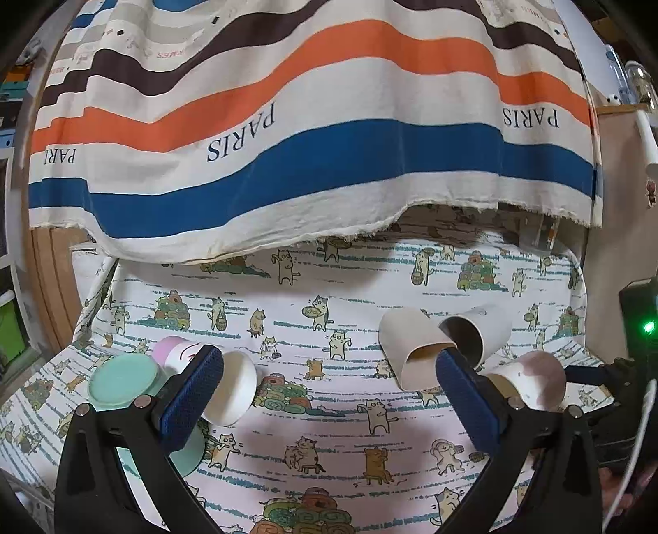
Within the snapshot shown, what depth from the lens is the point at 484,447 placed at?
57 millimetres

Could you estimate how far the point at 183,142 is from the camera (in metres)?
0.286

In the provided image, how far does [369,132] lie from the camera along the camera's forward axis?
214mm

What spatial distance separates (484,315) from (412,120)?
0.888ft

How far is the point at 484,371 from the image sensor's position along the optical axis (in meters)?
0.288

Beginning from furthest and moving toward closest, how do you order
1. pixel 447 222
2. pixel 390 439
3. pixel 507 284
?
pixel 447 222, pixel 507 284, pixel 390 439

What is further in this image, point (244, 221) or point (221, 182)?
point (221, 182)

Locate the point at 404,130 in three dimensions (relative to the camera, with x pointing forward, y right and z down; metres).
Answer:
(0.254, 0.091, -0.170)

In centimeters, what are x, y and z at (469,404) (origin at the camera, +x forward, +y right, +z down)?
(7.4, 5.2, 4.8)

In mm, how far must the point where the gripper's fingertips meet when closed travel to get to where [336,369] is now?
200

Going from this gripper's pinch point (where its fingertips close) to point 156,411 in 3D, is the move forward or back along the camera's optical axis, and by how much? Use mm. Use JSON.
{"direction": "back", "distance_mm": 71}

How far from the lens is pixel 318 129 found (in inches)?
8.42

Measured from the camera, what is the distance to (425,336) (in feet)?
0.867

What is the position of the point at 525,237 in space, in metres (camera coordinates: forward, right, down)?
(0.359, 0.364, -0.068)

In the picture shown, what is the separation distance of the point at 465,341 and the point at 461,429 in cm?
15.4

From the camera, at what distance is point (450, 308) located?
14.18 inches

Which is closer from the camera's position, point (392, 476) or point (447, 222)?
point (392, 476)

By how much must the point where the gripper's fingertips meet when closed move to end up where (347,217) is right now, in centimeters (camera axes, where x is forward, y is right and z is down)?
(10.9, 1.9, -8.9)

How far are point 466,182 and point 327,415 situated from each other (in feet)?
1.029

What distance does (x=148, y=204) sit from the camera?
0.910ft

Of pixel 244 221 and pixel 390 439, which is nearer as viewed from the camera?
pixel 390 439

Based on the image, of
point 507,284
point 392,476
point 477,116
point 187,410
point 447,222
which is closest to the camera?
point 187,410

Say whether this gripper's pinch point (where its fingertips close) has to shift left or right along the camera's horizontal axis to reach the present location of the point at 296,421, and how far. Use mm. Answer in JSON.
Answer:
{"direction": "left", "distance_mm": 31}

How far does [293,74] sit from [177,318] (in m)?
0.393

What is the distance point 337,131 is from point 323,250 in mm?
170

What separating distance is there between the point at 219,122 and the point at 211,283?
0.239 meters

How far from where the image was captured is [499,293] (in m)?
0.356
